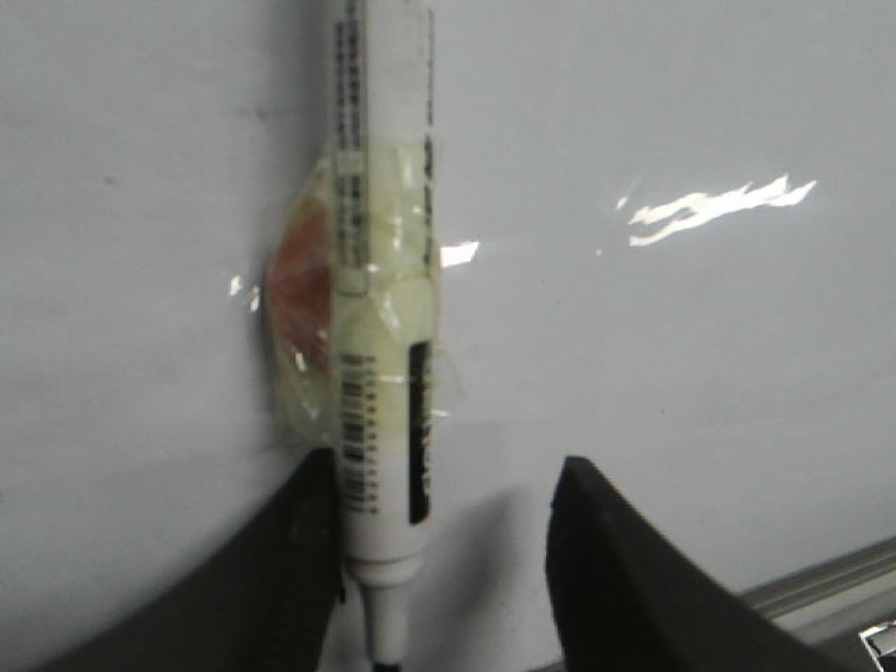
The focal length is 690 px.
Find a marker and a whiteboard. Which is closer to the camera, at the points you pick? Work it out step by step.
Marker: at (381, 38), depth: about 9.7 cm
Whiteboard: at (669, 307), depth: about 14.3 cm
Comparison: 9.7 < 14.3
Closer: marker
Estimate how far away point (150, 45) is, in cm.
10.5
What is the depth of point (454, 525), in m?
0.131
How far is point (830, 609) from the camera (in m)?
0.165
